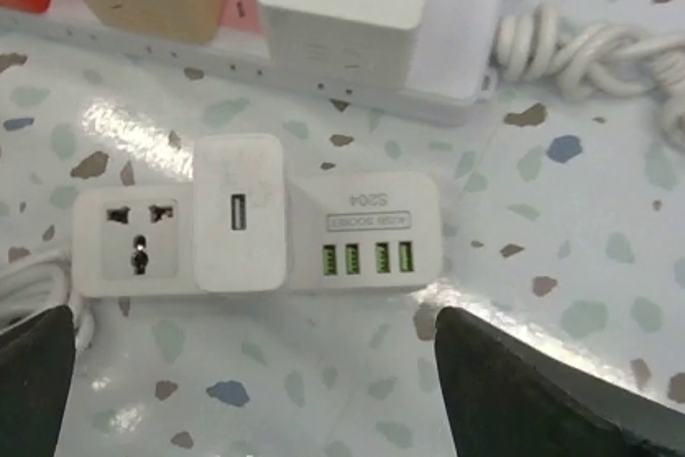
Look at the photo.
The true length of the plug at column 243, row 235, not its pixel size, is 5.3 cm.
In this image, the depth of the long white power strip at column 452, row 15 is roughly 27.4 cm.
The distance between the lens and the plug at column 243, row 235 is 21.7 cm.
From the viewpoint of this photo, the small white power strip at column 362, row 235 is 26.8 cm away.
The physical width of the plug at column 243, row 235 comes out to 3.1 cm.
